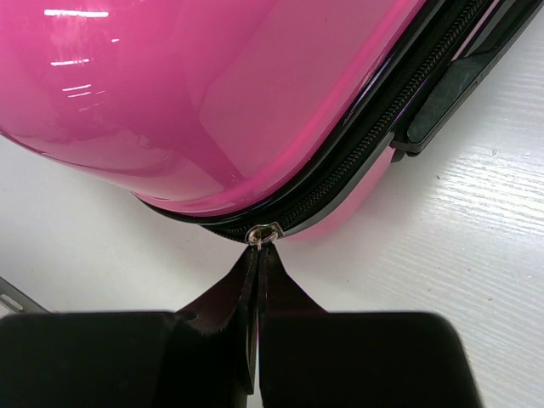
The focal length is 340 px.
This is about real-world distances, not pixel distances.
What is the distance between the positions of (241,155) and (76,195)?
1.072 ft

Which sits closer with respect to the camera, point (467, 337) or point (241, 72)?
point (241, 72)

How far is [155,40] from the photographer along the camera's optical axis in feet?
0.262

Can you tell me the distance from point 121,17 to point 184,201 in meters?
0.066

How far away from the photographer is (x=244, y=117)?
0.340 feet

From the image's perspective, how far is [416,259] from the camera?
9.28 inches

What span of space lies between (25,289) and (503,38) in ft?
1.543

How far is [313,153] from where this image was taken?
131mm

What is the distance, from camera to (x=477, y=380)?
0.688 feet

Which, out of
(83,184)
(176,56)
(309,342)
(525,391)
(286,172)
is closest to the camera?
(309,342)

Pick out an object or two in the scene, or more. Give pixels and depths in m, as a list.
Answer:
- black zipper (365, 140): 0.137 m

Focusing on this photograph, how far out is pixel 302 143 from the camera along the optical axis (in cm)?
12.5

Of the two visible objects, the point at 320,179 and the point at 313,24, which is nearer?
the point at 313,24

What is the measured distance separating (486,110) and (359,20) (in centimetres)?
17.9

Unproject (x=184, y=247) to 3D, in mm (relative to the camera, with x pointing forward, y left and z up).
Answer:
(305, 81, -37)

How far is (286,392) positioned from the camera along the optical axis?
0.029m

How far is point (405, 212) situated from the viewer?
24.4cm

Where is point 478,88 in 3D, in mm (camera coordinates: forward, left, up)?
(242, -149, 86)
